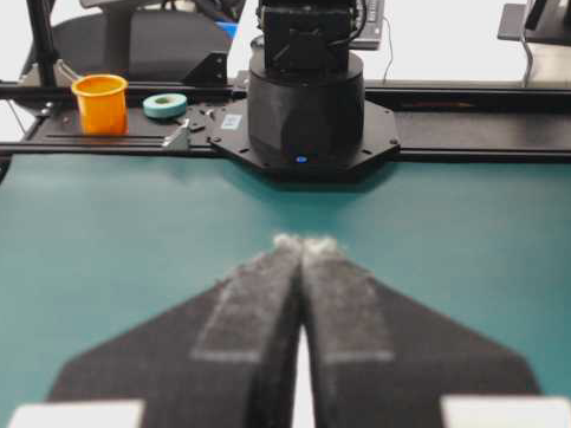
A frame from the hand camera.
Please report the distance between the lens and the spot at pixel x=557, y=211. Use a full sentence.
The scene depth at the spot at pixel x=557, y=211 is 74.7 cm.
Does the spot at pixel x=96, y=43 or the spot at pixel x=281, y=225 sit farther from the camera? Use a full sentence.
Looking at the spot at pixel x=96, y=43 and the spot at pixel x=281, y=225, the one further back is the spot at pixel x=96, y=43.
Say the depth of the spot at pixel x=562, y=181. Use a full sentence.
The depth of the spot at pixel x=562, y=181 is 80.2 cm.
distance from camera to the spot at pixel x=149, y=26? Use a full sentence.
In this image, the depth of the spot at pixel x=149, y=26 is roughly 181.4 cm.
